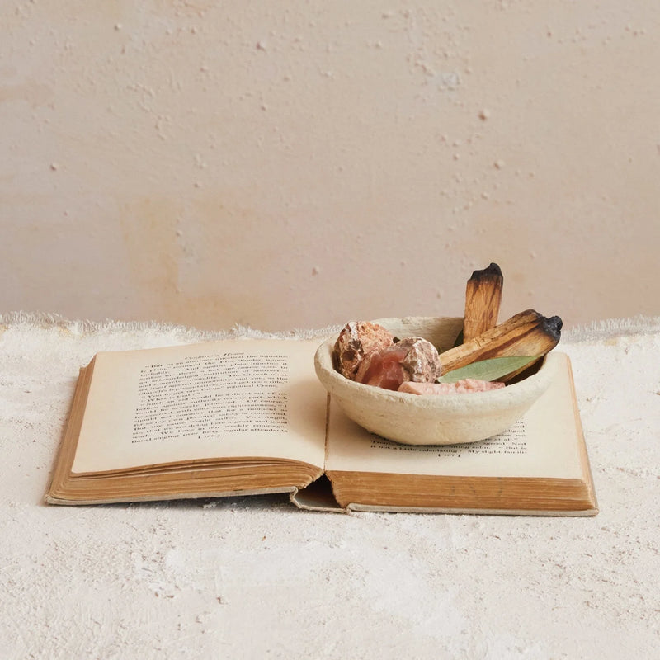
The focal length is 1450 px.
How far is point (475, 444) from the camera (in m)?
0.73
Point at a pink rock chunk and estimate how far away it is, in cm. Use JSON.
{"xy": [450, 387], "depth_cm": 71.0}
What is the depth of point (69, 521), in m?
0.70
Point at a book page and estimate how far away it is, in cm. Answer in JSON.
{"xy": [479, 458], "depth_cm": 71.5}
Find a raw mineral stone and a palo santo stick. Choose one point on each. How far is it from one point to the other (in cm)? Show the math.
Raw mineral stone: pixel (400, 364), depth ≈ 71.5 cm
Palo santo stick: pixel (506, 341), depth ≈ 73.4 cm
Gap across the image ≈ 5.6 cm
Depth gap = 73.4 - 71.5 = 1.9 cm
Straight-line distance = sqrt(gap across the image^2 + depth gap^2) = sqrt(5.6^2 + 1.9^2) = 5.9 cm
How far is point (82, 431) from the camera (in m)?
0.75
